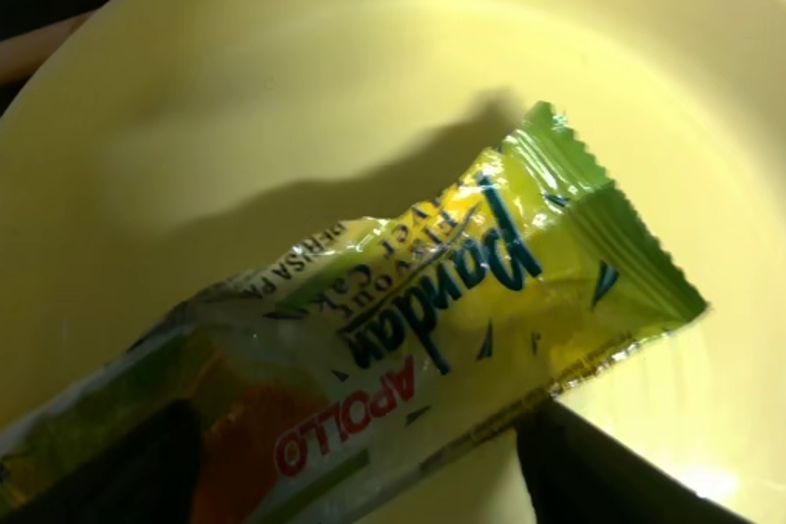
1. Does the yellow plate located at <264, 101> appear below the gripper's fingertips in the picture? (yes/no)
No
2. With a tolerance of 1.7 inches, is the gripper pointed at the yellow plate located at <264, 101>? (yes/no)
No
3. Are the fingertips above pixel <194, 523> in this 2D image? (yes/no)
Yes
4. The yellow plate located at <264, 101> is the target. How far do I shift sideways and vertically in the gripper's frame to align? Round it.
Left: 2 centimetres, up: 5 centimetres
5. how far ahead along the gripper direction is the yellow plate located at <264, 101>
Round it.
3 centimetres
